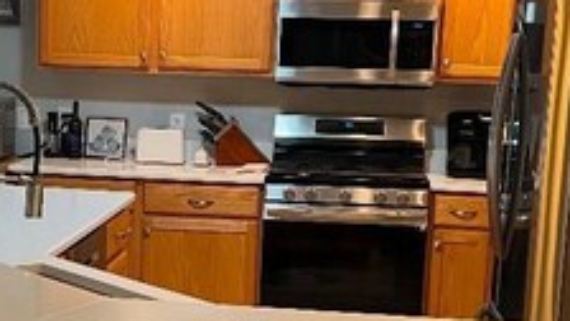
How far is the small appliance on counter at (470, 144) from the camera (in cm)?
588.7
